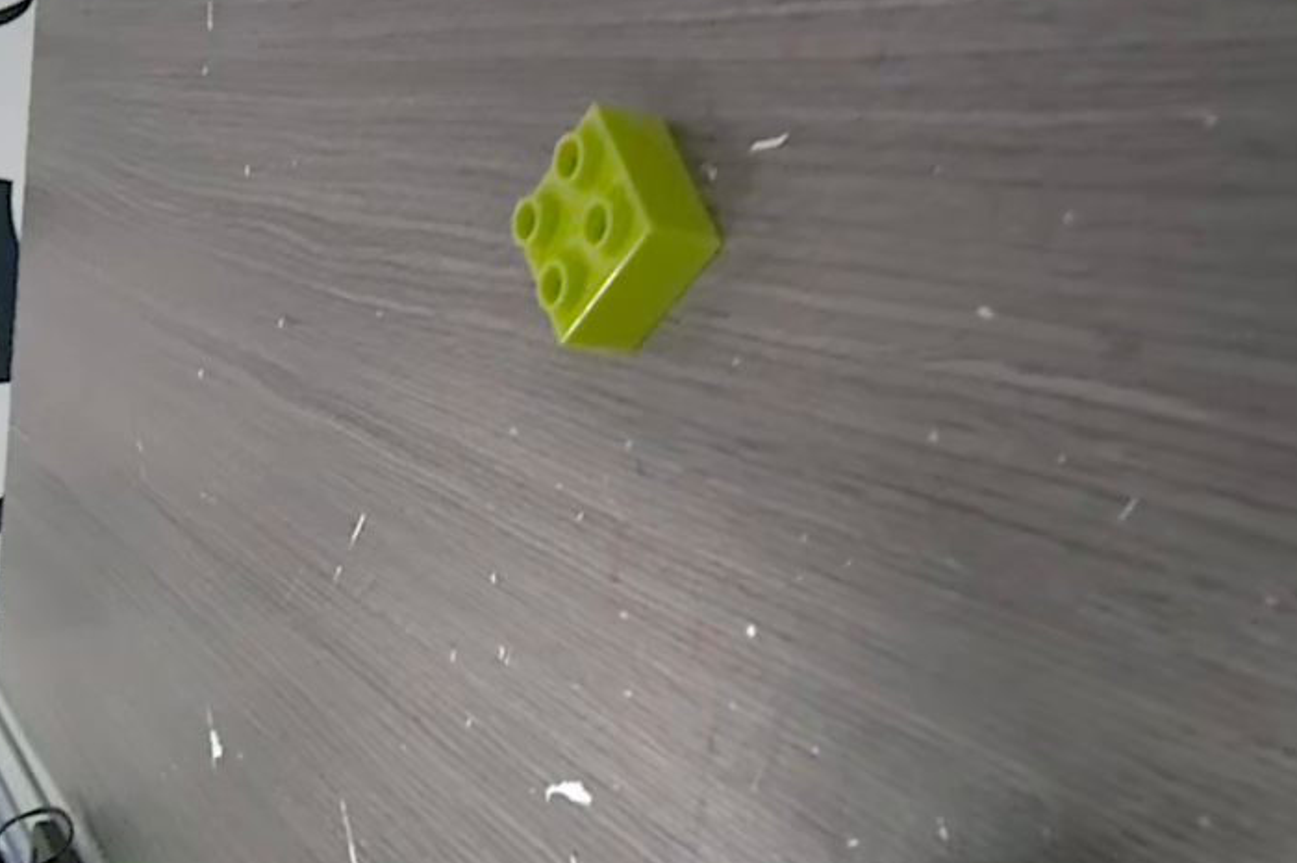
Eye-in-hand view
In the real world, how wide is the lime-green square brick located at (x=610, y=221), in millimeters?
Approximately 37mm.
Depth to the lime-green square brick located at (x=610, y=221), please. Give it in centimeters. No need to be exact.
Approximately 24cm.
